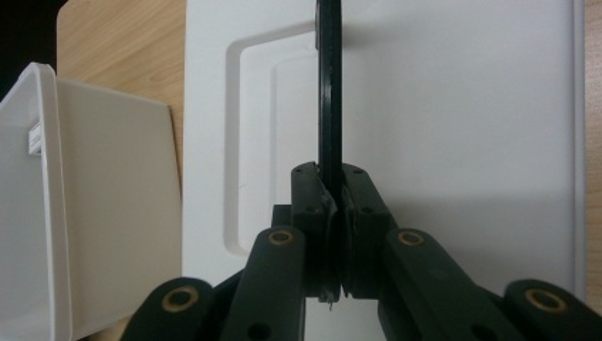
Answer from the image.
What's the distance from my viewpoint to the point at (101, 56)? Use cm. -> About 46.4 centimetres
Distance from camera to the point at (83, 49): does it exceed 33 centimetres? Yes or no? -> Yes
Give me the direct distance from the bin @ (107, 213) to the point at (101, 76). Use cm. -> About 29.5 centimetres
